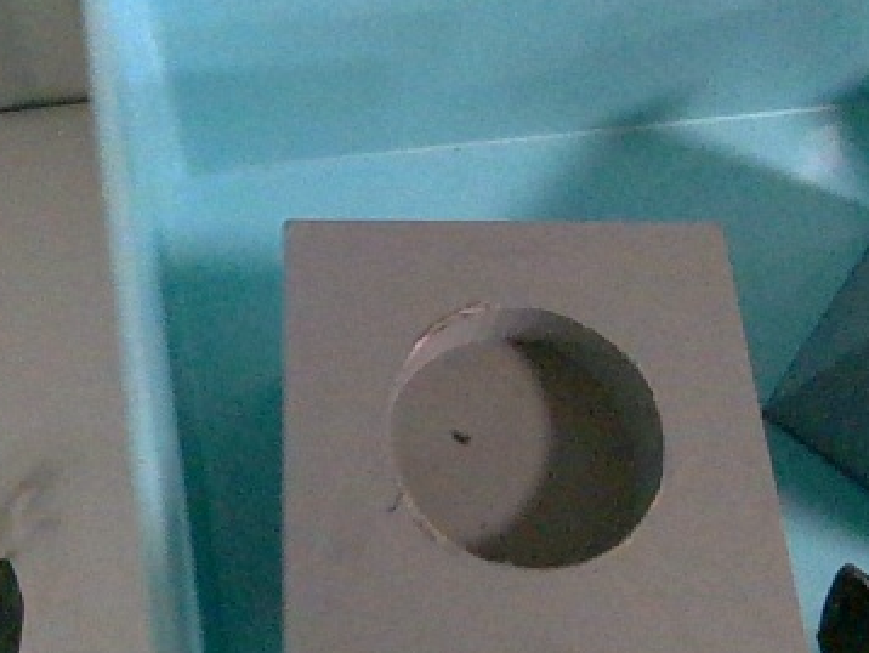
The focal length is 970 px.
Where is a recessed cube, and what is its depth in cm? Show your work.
Location: (532, 493)
Edges: (285, 465), (766, 456)
Span in the image = √((766 − 285)² + (465 − 456)²) = 481 px
Actual span ≈ 8.8 cm
Distance = focal length × actual span ÷ span in the image = 970 × 8.8 ÷ 481 = 17.7 cm
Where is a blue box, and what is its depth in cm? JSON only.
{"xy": [746, 30], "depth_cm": 27.9}
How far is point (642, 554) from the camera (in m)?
0.17
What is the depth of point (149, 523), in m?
0.15
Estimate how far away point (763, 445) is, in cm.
17.8
